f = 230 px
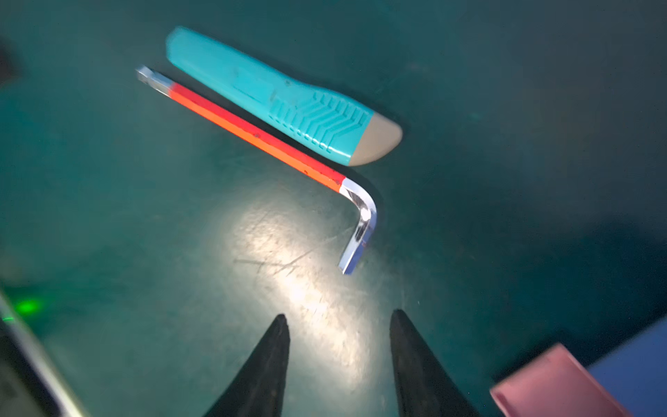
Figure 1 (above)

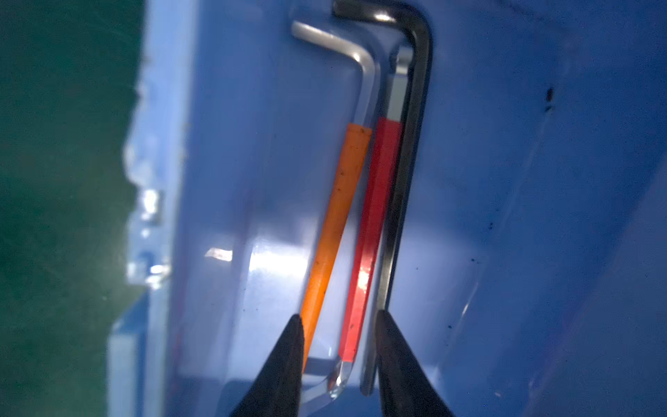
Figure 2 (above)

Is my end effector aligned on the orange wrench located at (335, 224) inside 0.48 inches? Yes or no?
No
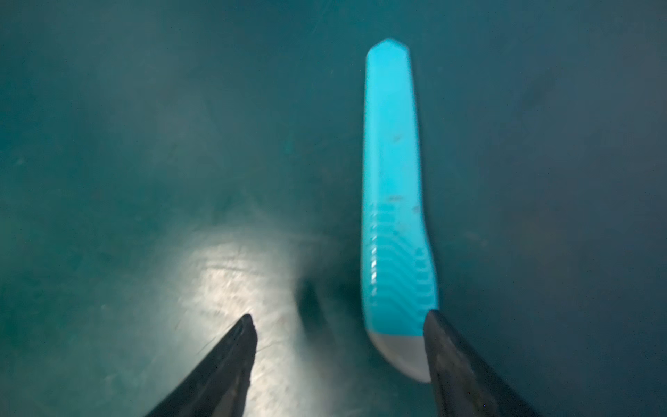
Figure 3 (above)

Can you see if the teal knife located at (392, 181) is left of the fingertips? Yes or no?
No
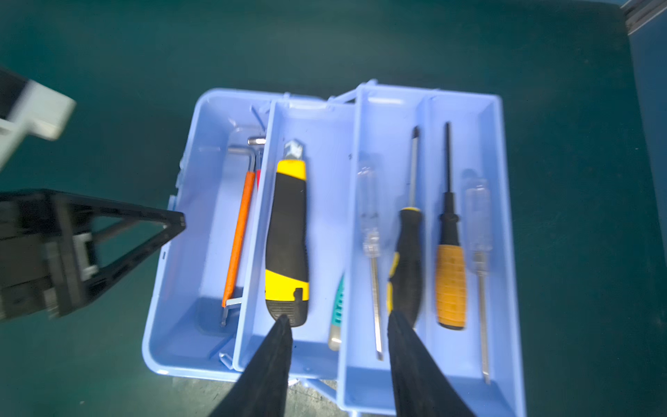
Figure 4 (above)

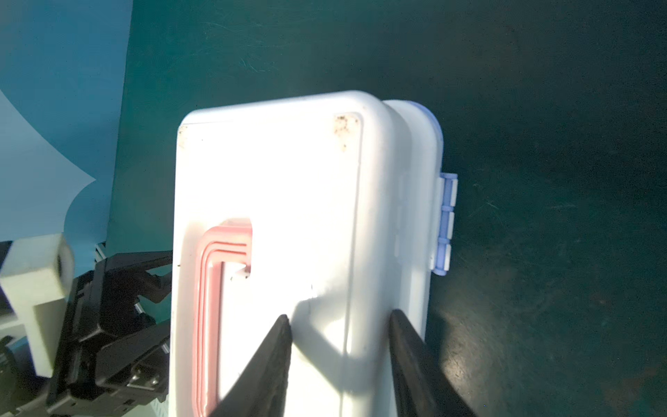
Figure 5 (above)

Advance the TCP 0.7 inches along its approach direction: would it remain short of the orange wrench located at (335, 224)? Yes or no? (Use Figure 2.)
Yes
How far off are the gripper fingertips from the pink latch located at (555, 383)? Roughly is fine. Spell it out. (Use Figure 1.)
Five inches
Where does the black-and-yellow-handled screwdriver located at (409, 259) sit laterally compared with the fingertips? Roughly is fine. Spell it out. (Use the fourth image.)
Right two inches
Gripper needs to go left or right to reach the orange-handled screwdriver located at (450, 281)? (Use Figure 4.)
Right
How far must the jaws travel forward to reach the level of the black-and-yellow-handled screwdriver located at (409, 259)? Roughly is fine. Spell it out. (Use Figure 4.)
Three inches
